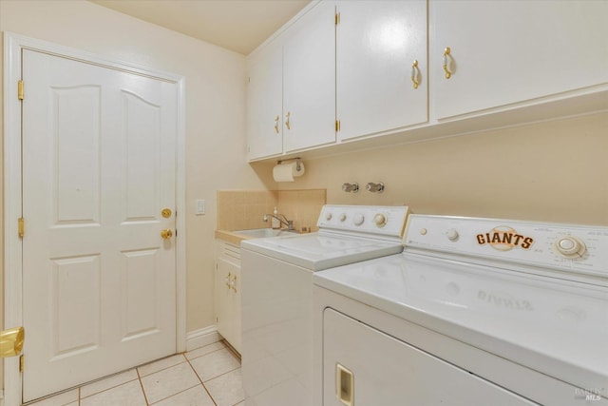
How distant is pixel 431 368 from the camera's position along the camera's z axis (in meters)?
0.60

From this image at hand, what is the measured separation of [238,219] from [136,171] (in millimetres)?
839

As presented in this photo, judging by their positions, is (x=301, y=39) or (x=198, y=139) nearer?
(x=301, y=39)

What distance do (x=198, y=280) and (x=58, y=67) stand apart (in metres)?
1.65

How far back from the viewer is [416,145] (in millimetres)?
1489

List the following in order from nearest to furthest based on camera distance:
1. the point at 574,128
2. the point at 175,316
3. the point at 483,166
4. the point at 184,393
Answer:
the point at 574,128 → the point at 483,166 → the point at 184,393 → the point at 175,316

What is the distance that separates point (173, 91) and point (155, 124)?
0.95ft

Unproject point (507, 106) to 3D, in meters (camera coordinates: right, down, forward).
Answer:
(0.70, -0.33, 0.93)

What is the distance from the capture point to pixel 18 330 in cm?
55

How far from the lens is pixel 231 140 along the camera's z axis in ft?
7.61

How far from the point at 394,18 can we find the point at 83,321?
96.4 inches

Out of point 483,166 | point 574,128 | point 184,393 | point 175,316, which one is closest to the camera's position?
point 574,128

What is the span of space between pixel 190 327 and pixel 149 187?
44.1 inches

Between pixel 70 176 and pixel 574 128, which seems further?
pixel 70 176

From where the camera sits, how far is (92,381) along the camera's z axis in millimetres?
1732

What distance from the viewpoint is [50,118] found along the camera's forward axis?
1609mm

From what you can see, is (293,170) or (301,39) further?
(293,170)

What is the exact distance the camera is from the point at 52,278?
1.63 meters

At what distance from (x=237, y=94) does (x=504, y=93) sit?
199 cm

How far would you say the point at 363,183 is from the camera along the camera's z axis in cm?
176

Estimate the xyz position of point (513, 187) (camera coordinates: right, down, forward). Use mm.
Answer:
(895, -65, 1154)

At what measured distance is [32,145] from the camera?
156 cm

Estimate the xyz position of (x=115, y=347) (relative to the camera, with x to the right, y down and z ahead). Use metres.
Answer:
(-1.26, 0.97, 1.81)
